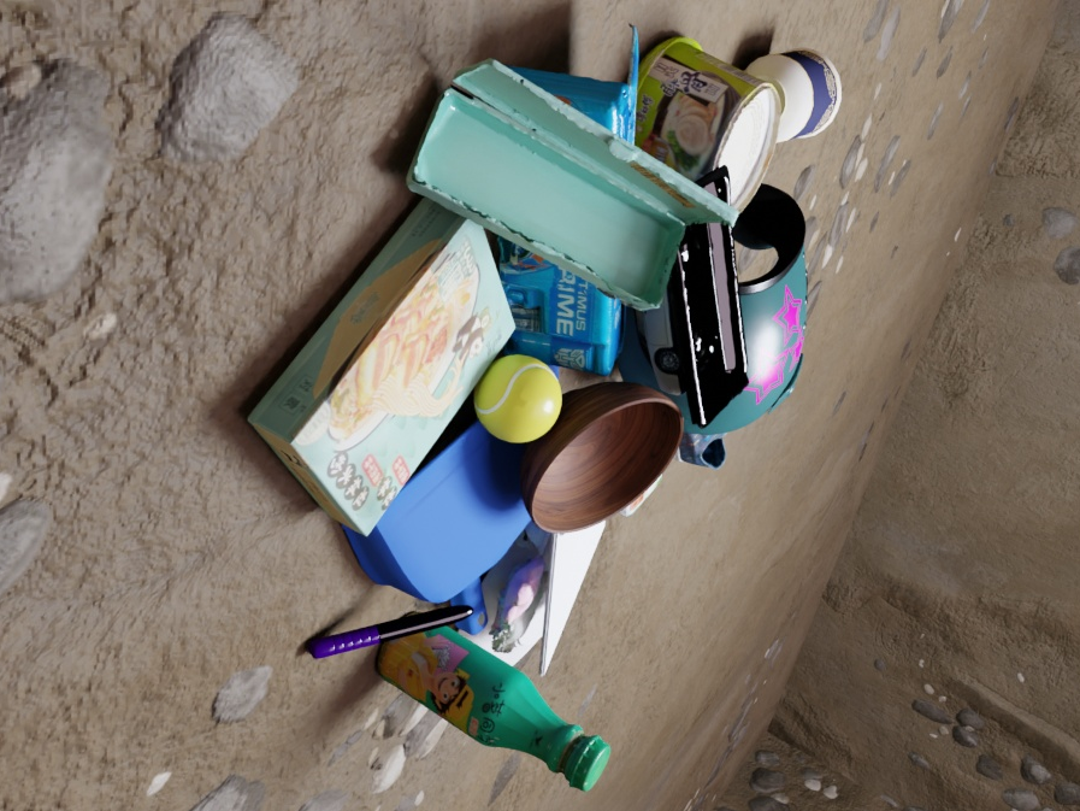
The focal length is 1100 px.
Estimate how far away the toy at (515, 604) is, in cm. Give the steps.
Edges: (537, 556), (498, 653)
Actual size: about 9.6 cm
Apparent size = sqrt((537 - 498)^2 + (653 - 556)^2) = 105 px
Depth = focal length * actual size / apparent size = 1100 * 9.6 / 105 = 100.6 cm
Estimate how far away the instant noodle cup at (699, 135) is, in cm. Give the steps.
Edges: (638, 69), (776, 147)
Actual size: about 13.2 cm
Apparent size = sqrt((776 - 638)^2 + (147 - 69)^2) = 159 px
Depth = focal length * actual size / apparent size = 1100 * 13.2 / 159 = 91.3 cm
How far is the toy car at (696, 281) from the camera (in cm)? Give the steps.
Edges: (696, 180), (720, 412)
Actual size: about 18.7 cm
Apparent size = sqrt((720 - 696)^2 + (412 - 180)^2) = 233 px
Depth = focal length * actual size / apparent size = 1100 * 18.7 / 233 = 88.3 cm
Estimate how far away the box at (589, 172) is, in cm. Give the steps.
Edges: (432, 113), (675, 262)
Actual size: about 17.4 cm
Apparent size = sqrt((675 - 432)^2 + (262 - 113)^2) = 285 px
Depth = focal length * actual size / apparent size = 1100 * 17.4 / 285 = 67.2 cm
